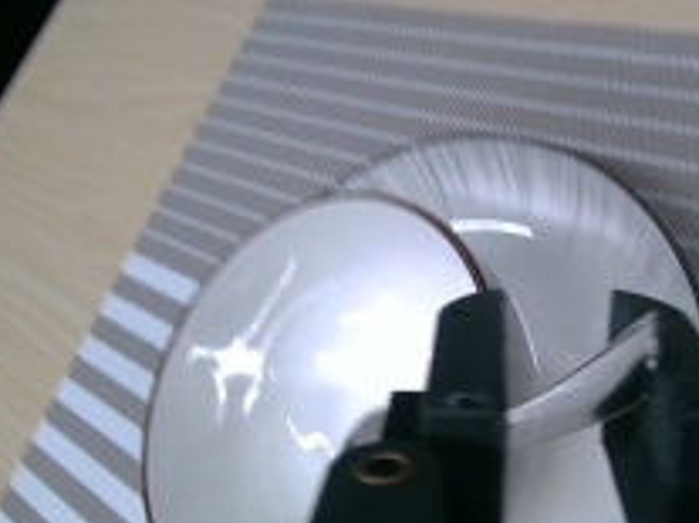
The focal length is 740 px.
the point at (133, 106) depth from viewpoint:
436 mm
camera depth of the point at (11, 406):
396 mm
proximity winner the point at (143, 48) vs the point at (602, 129):
The point at (602, 129)
viewer distance to the point at (572, 274):
222 mm
the point at (45, 190) depth:
457 mm
viewer distance to the point at (599, 35):
263 mm
Distance (the point at (45, 190), the point at (599, 35)):
329 mm
